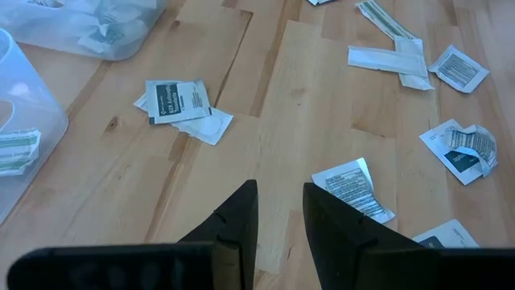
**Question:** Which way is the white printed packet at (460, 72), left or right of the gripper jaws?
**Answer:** Right

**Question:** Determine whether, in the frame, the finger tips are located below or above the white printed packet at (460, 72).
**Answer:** Below

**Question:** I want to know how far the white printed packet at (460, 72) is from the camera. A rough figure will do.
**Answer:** 0.30 m

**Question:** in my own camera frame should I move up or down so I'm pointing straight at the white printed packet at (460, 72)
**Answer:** Up

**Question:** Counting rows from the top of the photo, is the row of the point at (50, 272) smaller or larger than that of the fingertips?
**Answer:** Larger

